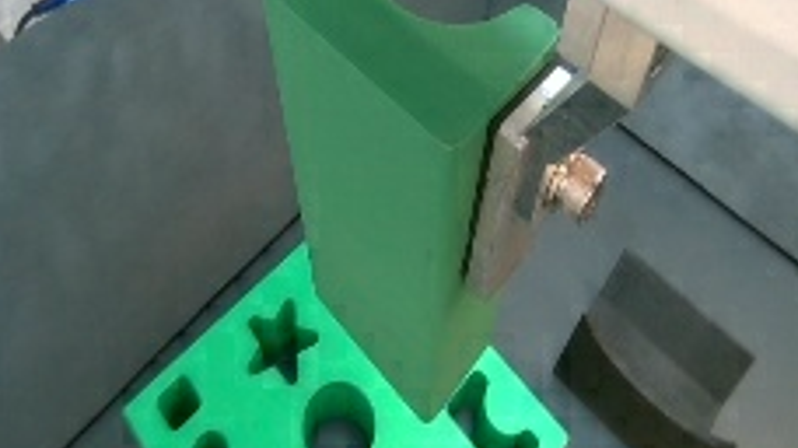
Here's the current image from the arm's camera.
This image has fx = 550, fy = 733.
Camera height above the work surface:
0.415m
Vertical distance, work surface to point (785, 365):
0.000m
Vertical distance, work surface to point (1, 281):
0.132m
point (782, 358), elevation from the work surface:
0.000m
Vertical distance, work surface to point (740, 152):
0.049m
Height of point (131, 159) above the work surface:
0.138m
